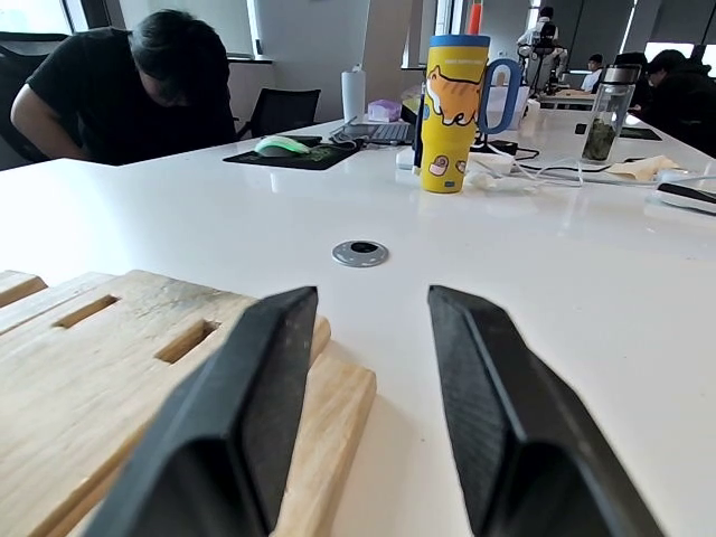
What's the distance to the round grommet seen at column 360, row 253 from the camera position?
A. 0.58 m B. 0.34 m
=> B
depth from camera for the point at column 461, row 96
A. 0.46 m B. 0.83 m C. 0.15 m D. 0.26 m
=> A
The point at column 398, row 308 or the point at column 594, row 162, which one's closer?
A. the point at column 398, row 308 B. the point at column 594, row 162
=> A
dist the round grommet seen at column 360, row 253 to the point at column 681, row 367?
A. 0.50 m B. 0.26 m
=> B
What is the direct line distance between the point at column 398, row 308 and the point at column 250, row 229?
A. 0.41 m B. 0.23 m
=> B
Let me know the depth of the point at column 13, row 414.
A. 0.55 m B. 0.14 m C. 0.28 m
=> B
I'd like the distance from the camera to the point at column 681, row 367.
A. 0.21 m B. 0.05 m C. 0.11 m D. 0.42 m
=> A
